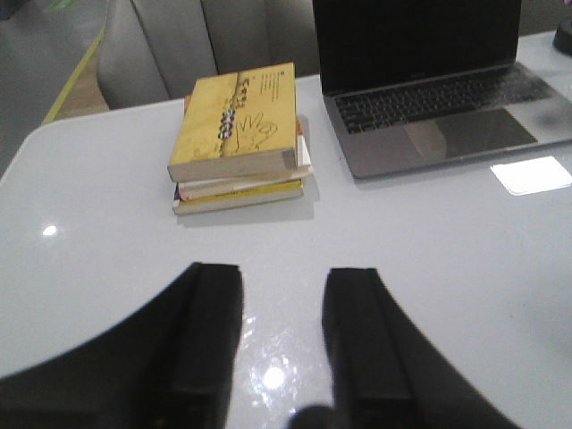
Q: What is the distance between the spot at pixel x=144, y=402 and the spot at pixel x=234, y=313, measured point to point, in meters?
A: Approximately 0.029 m
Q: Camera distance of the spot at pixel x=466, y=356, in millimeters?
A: Approximately 342 mm
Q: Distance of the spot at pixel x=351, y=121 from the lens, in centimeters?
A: Approximately 60.6 cm
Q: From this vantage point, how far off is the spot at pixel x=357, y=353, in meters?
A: Approximately 0.081 m
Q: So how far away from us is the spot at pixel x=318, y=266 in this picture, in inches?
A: Approximately 16.9 in
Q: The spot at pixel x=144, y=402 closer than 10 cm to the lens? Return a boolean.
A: True
